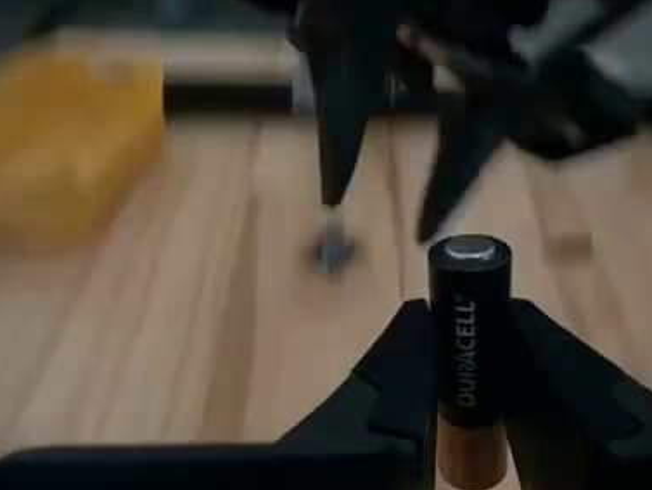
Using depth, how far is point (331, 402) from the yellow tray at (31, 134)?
62.0 cm

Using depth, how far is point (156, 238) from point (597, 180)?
43.4 cm

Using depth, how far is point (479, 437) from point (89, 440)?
34.6 cm

